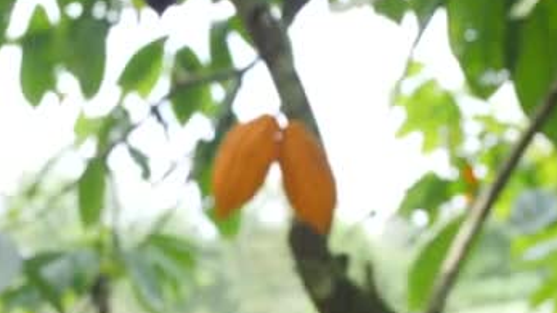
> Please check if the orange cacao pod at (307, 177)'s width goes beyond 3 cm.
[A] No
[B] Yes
B
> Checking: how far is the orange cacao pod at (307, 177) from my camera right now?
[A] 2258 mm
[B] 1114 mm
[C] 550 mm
A
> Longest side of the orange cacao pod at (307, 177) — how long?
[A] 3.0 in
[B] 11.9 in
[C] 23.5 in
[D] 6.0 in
D
